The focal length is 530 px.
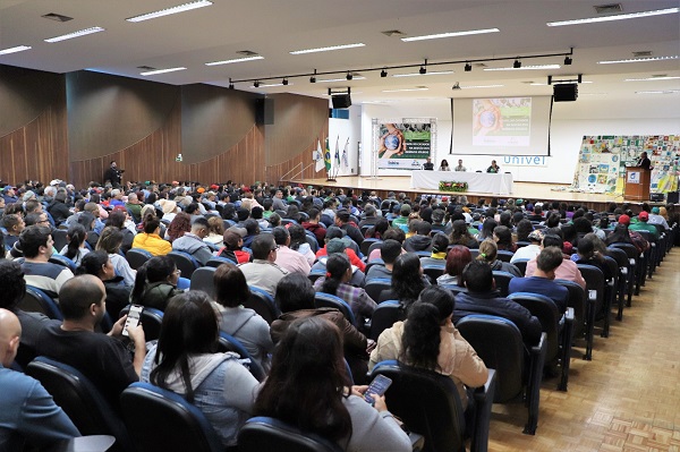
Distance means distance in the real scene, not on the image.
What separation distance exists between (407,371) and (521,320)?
1215 millimetres

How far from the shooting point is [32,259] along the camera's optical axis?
3705 millimetres

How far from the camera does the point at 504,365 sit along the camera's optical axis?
3.05m

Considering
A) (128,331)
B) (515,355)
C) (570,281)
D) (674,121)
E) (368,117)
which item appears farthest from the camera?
(368,117)

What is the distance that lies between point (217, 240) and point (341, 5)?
3466mm

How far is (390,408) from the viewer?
234 centimetres

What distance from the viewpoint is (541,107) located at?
57.5 feet

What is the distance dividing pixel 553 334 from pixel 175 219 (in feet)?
13.1

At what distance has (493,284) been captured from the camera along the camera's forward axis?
3203mm

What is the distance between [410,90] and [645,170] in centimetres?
755

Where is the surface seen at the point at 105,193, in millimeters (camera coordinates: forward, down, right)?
(10391, -650, -4632)

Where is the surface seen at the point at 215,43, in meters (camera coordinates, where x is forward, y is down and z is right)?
(9.46, -3.29, -2.24)

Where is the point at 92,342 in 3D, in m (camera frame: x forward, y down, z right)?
(2.15, 0.48, -1.02)

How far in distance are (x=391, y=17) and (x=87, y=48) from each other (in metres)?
6.31

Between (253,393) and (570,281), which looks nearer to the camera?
(253,393)

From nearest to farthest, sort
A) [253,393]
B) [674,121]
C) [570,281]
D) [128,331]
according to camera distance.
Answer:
[253,393] → [128,331] → [570,281] → [674,121]

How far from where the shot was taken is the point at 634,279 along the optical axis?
6871mm

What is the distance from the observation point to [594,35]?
870cm

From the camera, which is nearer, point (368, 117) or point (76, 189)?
point (76, 189)

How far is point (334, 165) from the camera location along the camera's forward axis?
24516mm

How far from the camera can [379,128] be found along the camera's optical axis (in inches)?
961

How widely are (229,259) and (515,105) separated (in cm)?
1584

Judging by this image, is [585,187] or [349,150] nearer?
[585,187]
